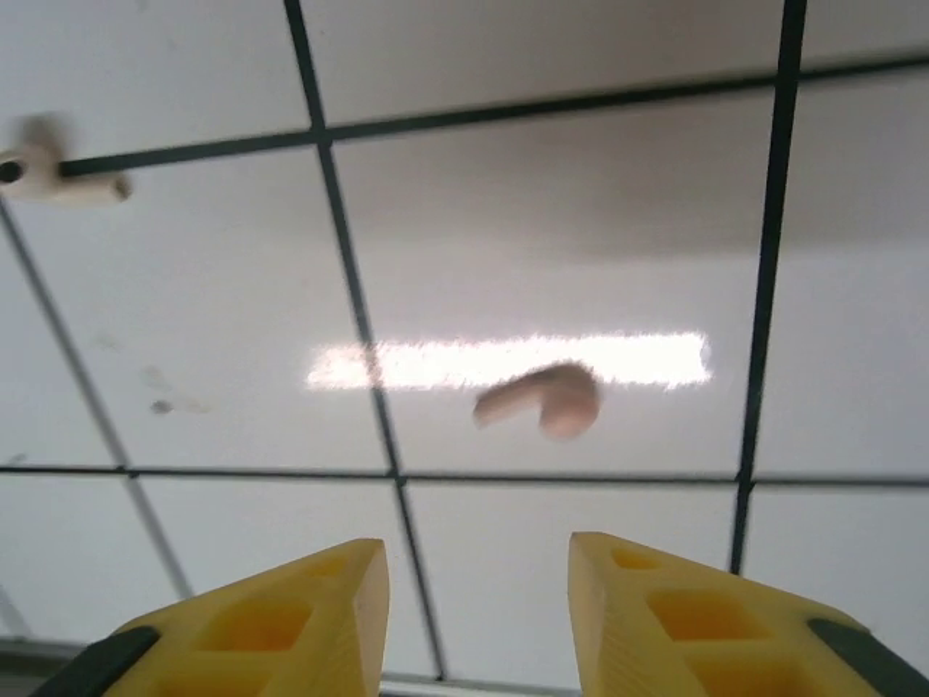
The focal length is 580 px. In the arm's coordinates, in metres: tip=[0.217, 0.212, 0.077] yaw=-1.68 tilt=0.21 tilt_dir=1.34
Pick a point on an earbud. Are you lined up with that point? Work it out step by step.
Earbud: pixel (562, 388)
Spot straight below the gripper: (525, 377)
Offset right in the image: about 0.010 m
Offset up in the image: about -0.002 m
Image right, in the arm's axes = (cos(yaw), sin(yaw)) = (cos(-1.68), sin(-1.68)) = (-0.109, -0.994)
Image up, in the arm's axes = (-sin(yaw), cos(yaw)) = (0.994, -0.109)
Move = offset right * image right + offset up * image up = 0.010 * (-0.109, -0.994) + (-0.002) * (0.994, -0.109) = (-0.003, -0.010) m
Target = tip + move = (0.217, 0.212) + (-0.003, -0.010) = (0.214, 0.202) m
Length of the move = sqrt((-0.003)^2 + (-0.010)^2) = 0.010 m
Lined up (within 0.02 m)? 0.010 < 0.02, so yes
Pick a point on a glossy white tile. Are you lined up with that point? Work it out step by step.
Glossy white tile: pixel (282, 522)
Spot straight below the gripper: (525, 377)
Offset right in the image: about -0.082 m
Offset up in the image: about -0.062 m
Image right, in the arm's axes = (cos(yaw), sin(yaw)) = (cos(-1.68), sin(-1.68)) = (-0.109, -0.994)
Image up, in the arm's axes = (-sin(yaw), cos(yaw)) = (0.994, -0.109)
Move = offset right * image right + offset up * image up = -0.082 * (-0.109, -0.994) + (-0.062) * (0.994, -0.109) = (-0.053, 0.088) m
Target = tip + move = (0.217, 0.212) + (-0.053, 0.088) = (0.164, 0.300) m
Length of the move = sqrt((-0.053)^2 + 0.088^2) = 0.103 m
Lined up (within 0.02 m)? 0.103 >= 0.02, so no
